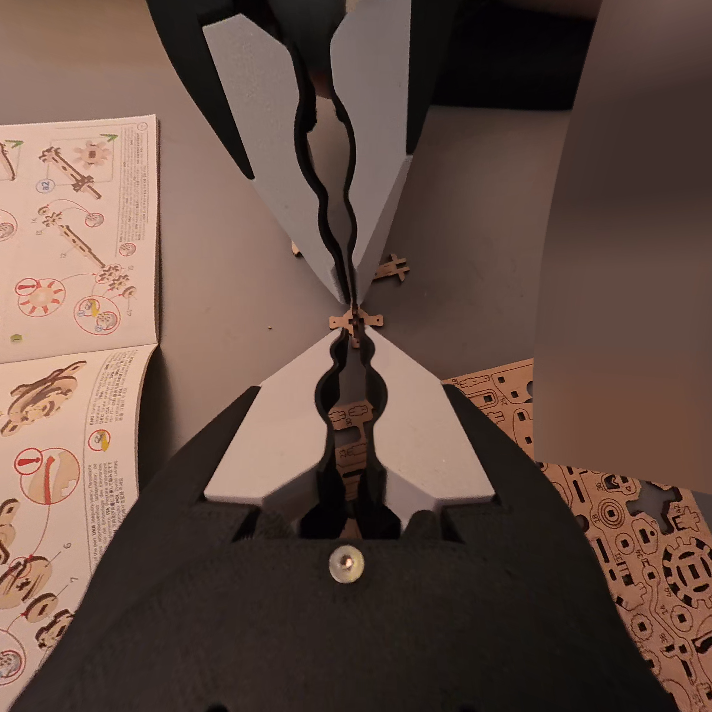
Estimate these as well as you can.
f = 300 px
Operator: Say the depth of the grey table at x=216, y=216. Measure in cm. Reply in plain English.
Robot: The distance between the lens and the grey table at x=216, y=216 is 17.6 centimetres.
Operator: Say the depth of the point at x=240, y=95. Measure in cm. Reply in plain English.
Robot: The distance between the lens and the point at x=240, y=95 is 9.8 centimetres.
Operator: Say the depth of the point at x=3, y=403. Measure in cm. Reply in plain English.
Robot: The distance between the lens and the point at x=3, y=403 is 12.9 centimetres.
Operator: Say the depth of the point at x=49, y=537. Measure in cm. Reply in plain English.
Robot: The distance between the lens and the point at x=49, y=537 is 11.9 centimetres.
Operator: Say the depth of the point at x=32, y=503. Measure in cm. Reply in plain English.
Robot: The distance between the lens and the point at x=32, y=503 is 12.0 centimetres.
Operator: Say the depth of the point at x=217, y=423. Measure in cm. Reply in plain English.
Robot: The distance between the lens and the point at x=217, y=423 is 8.2 centimetres.
